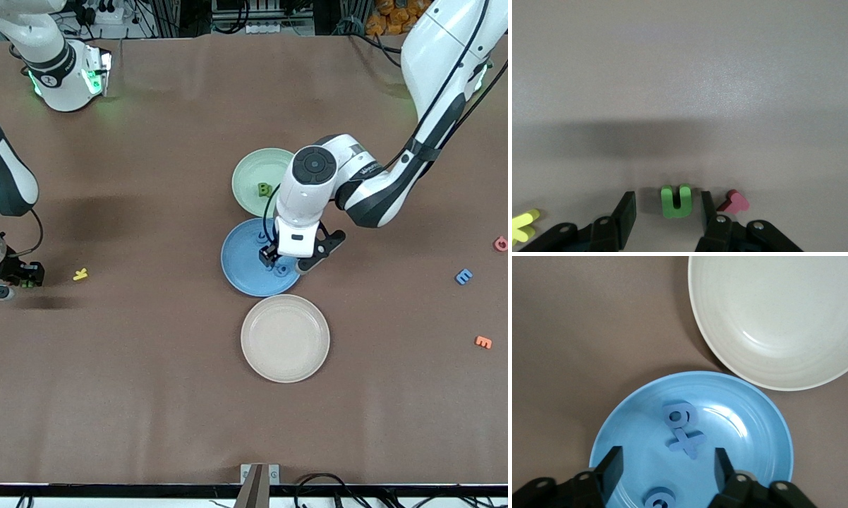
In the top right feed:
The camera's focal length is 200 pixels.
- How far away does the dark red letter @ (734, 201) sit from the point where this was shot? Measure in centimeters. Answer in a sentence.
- The dark red letter @ (734, 201) appears at a camera distance of 15.4 cm.
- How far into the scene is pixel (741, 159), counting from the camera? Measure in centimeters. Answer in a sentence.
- Looking through the camera, pixel (741, 159) is about 15.9 cm away.
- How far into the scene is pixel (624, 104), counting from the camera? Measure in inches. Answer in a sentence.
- The depth of pixel (624, 104) is 6.1 in.
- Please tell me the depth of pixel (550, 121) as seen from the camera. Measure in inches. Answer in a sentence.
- In this image, the depth of pixel (550, 121) is roughly 6.2 in.
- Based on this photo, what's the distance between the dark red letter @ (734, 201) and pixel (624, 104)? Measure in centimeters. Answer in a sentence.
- The dark red letter @ (734, 201) and pixel (624, 104) are 11.2 cm apart.
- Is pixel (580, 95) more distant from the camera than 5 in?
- yes
